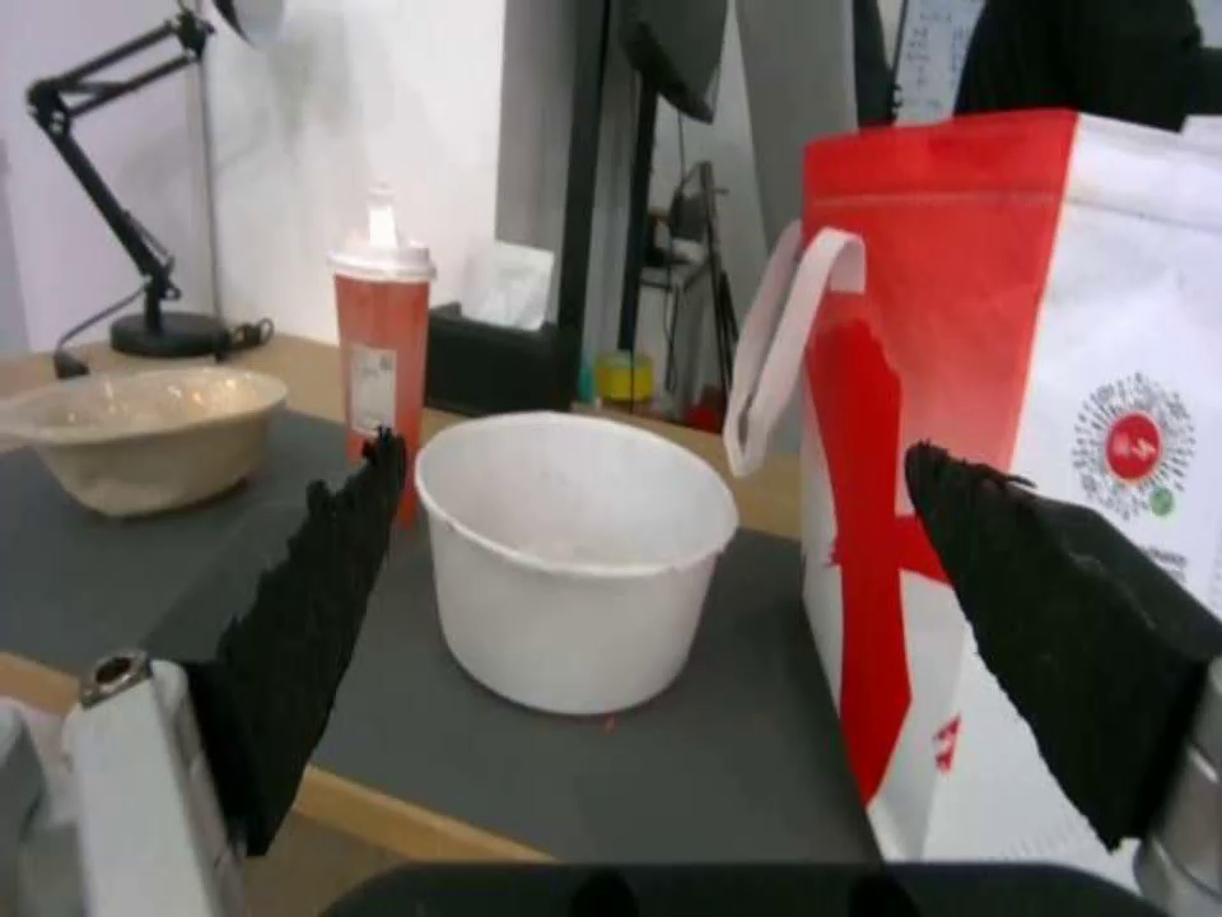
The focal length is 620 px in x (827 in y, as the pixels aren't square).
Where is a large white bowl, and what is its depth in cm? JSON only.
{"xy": [579, 530], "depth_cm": 55.2}
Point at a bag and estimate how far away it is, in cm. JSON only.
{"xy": [1029, 326], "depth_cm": 26.6}
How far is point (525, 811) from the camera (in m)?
0.337
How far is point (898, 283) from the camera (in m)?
0.312
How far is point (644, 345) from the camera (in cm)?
200.8
